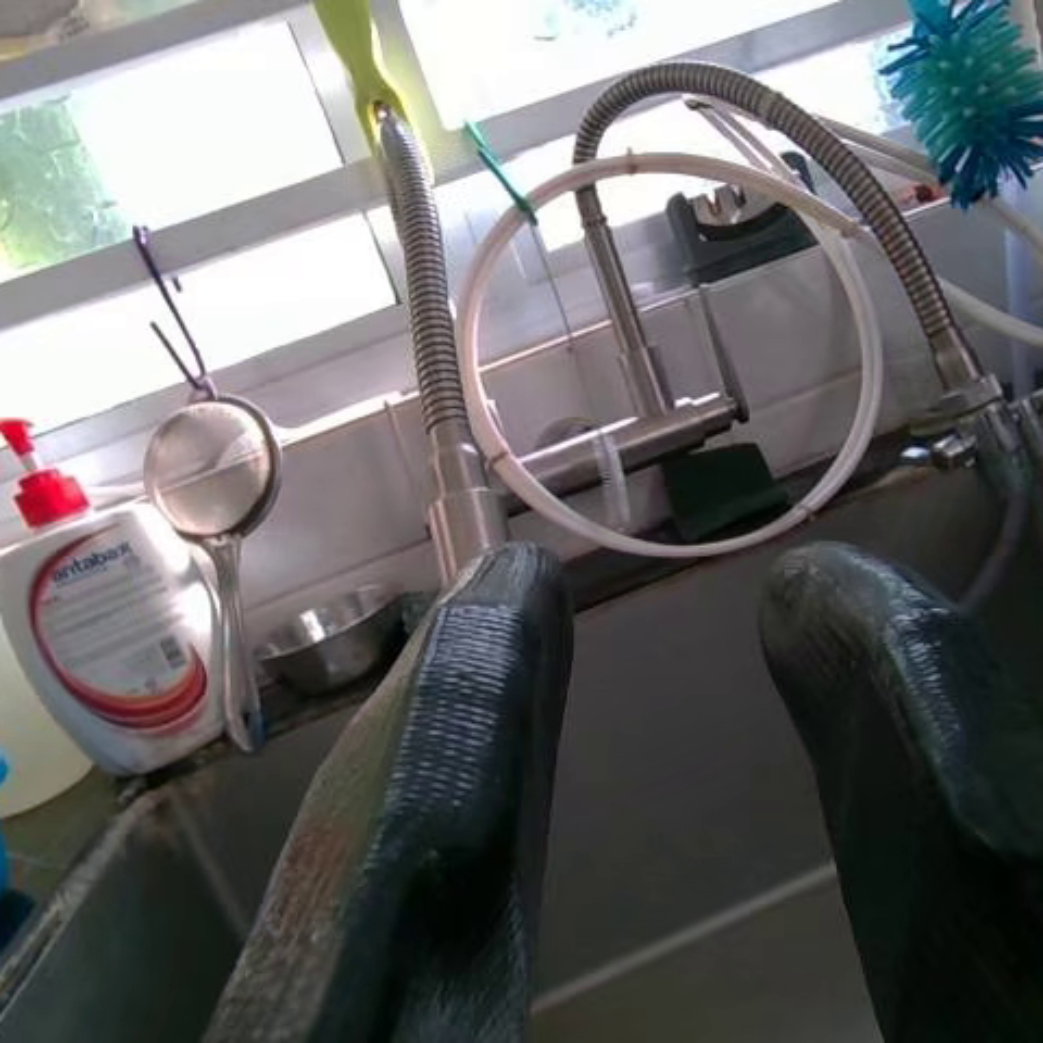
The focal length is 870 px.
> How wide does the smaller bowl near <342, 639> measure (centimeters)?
around 7.6 cm
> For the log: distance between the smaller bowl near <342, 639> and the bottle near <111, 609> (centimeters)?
around 11.2 cm
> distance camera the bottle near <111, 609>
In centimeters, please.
around 43.1 cm
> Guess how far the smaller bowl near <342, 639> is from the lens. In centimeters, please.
around 45.8 cm
